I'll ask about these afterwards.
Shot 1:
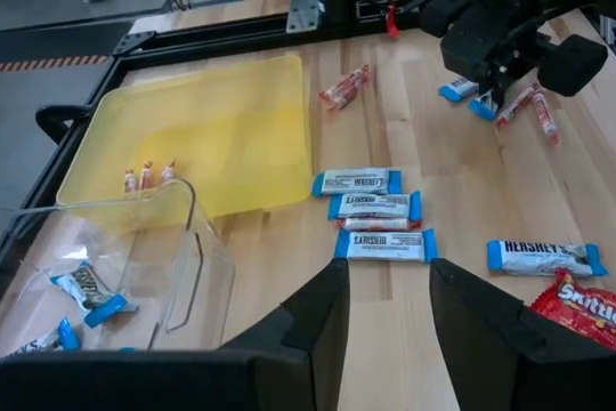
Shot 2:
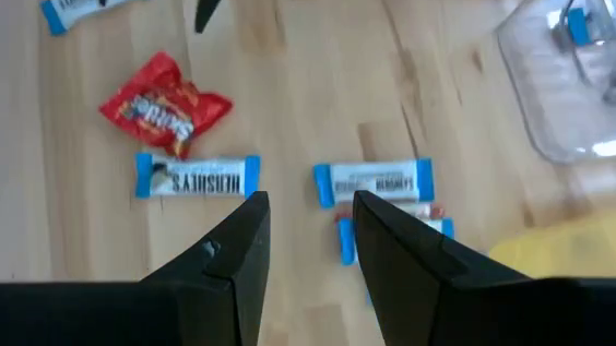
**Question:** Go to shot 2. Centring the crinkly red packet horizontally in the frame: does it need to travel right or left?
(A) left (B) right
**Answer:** (B) right

